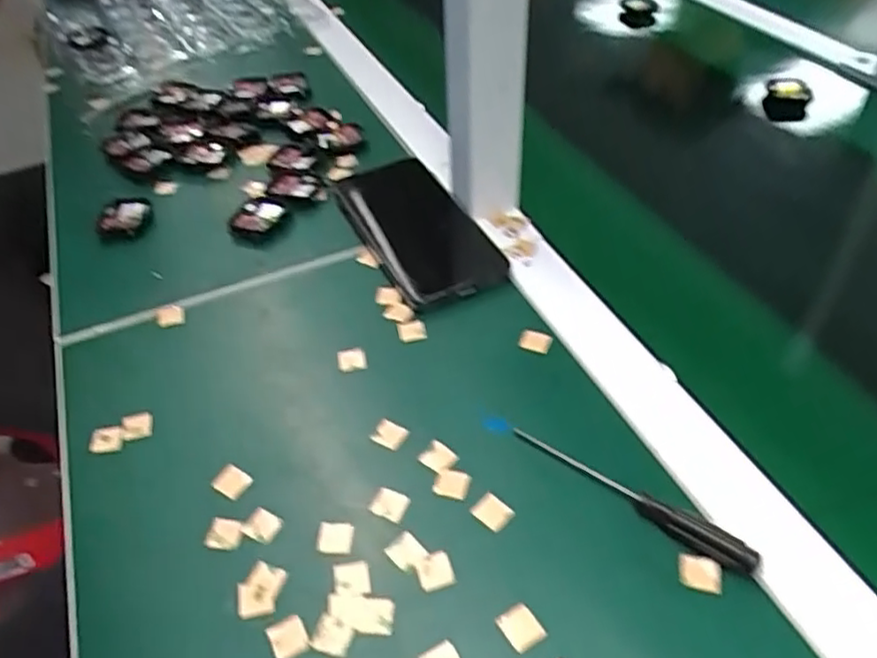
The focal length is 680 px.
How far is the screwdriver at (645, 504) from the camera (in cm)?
35.1
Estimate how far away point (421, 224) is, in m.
0.507
